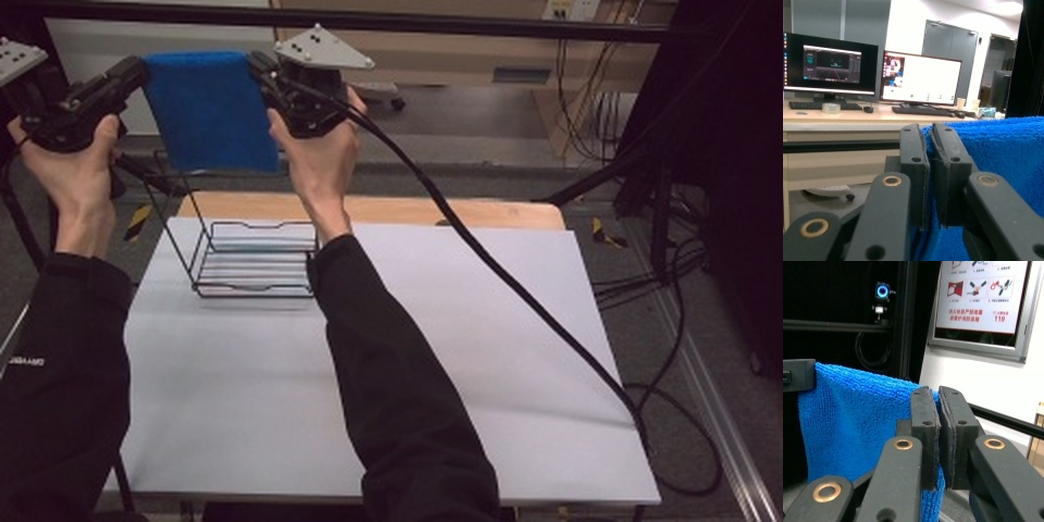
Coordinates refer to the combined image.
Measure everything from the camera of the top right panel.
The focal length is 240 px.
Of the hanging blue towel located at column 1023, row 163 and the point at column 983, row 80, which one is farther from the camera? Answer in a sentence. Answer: The more distant is the point at column 983, row 80.
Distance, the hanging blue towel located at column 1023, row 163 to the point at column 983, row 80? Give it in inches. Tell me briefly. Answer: ~268.3 inches
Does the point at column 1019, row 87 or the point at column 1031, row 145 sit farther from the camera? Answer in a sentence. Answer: The more distant is the point at column 1019, row 87.
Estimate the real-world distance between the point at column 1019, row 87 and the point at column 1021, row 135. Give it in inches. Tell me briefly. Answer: About 55.8 inches apart.
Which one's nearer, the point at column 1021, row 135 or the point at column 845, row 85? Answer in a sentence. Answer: The point at column 1021, row 135 is in front.
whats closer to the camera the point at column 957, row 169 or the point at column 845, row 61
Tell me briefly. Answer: Looks like the point at column 957, row 169.
